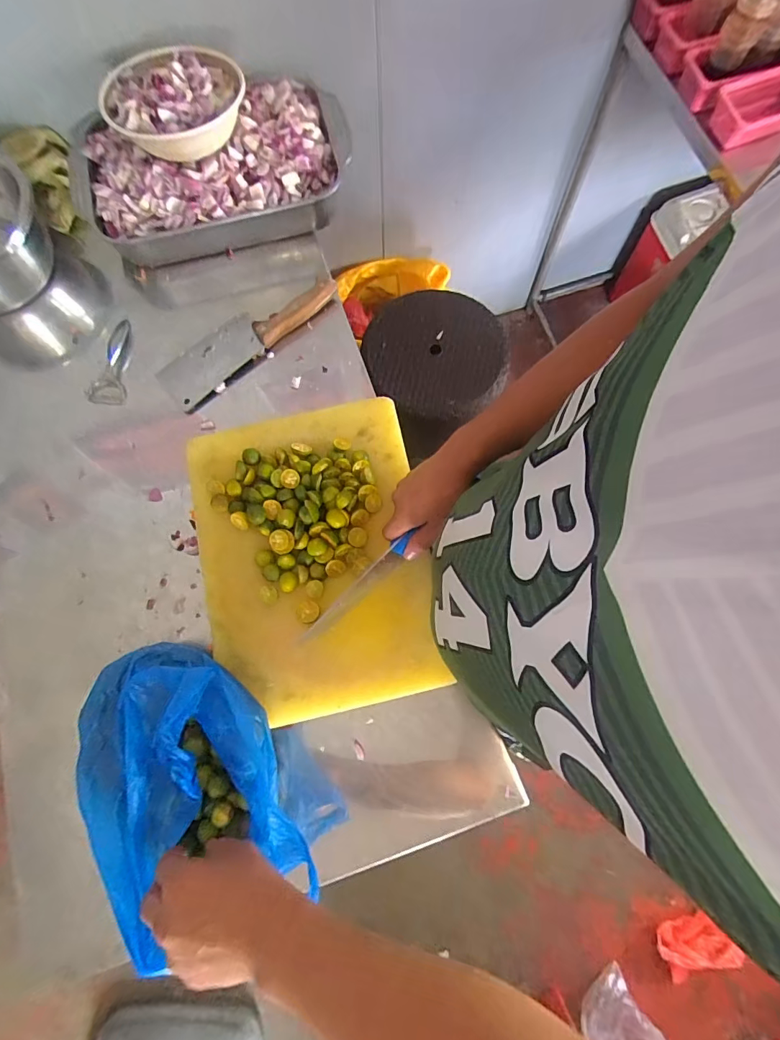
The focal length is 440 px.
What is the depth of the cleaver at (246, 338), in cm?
69.2
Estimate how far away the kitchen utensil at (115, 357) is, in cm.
68.9
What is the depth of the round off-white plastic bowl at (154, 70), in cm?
66.5
